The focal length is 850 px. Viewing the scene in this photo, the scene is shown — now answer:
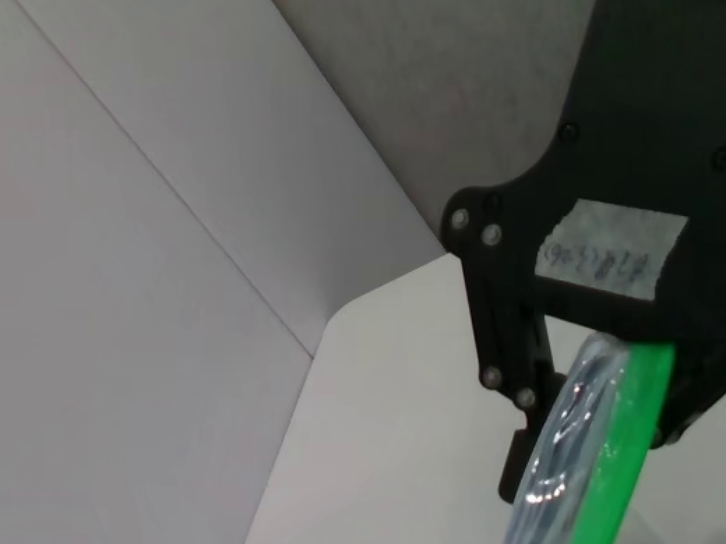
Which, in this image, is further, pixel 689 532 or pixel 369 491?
pixel 369 491

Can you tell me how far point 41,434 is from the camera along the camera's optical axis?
18.01 inches

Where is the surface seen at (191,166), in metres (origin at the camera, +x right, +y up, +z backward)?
(-0.131, 0.081, -0.654)

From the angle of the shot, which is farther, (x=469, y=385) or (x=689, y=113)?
(x=469, y=385)

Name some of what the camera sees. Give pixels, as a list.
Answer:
- zipper (608, 509)

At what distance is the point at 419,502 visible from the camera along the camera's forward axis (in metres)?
0.46

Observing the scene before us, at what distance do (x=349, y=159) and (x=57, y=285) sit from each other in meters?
0.45

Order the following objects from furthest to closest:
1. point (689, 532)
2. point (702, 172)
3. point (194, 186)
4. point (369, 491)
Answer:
1. point (194, 186)
2. point (369, 491)
3. point (689, 532)
4. point (702, 172)

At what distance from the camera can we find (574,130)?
0.16m

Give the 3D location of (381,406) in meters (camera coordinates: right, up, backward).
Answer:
(0.013, -0.090, -0.567)

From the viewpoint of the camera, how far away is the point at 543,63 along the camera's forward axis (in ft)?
3.11

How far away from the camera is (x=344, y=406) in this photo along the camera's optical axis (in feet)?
1.98

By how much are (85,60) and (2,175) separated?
13.4cm

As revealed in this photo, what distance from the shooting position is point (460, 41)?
3.070ft

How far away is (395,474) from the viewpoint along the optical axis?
492 mm

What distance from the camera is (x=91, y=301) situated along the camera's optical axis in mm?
520

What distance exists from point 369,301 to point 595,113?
567mm

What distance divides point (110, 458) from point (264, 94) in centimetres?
41.0
